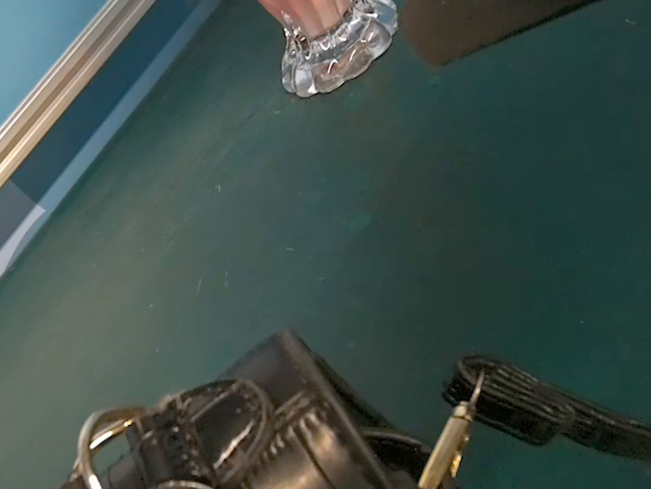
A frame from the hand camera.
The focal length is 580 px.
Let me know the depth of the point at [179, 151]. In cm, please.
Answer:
44.6 centimeters
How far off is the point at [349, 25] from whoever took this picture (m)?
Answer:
0.380 meters
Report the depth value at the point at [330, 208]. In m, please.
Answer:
0.331 meters
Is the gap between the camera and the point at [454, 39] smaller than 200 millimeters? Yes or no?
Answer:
Yes
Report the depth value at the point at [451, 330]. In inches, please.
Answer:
10.1 inches
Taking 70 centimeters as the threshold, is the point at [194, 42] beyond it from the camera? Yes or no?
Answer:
No
